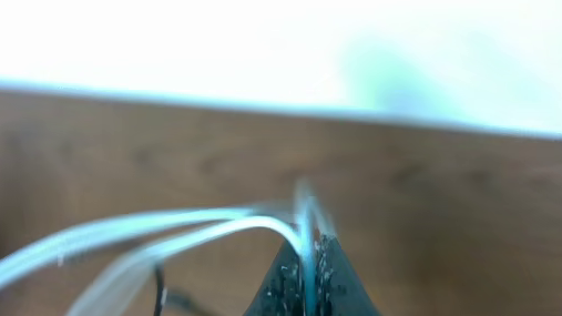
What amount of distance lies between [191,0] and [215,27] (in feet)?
0.122

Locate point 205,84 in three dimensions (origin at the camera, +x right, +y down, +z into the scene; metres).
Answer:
(-0.100, -0.098, 0.485)

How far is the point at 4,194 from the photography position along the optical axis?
480 millimetres

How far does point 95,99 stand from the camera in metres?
0.560

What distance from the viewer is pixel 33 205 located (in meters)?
0.465

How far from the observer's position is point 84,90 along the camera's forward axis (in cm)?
54.6

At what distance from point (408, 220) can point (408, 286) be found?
0.074m

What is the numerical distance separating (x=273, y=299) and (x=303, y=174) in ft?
1.268

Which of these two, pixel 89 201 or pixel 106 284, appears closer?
pixel 106 284

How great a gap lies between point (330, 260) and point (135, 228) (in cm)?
39.9

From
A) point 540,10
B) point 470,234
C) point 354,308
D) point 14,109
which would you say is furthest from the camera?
point 14,109

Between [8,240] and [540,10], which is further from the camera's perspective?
[8,240]

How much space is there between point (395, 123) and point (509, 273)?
220 millimetres

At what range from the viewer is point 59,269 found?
41.4cm

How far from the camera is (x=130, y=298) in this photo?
388 mm

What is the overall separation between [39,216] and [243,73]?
30.4cm

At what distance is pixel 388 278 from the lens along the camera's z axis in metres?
0.369

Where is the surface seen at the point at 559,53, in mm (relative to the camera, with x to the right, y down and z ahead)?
(286, -107, 346)

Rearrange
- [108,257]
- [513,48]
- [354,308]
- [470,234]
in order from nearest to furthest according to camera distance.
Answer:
[354,308]
[513,48]
[470,234]
[108,257]

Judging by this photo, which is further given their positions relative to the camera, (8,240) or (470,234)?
(8,240)

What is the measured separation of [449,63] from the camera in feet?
1.257

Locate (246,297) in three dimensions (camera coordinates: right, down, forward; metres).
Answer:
(-0.034, 0.143, 0.375)

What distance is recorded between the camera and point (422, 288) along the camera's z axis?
1.180ft
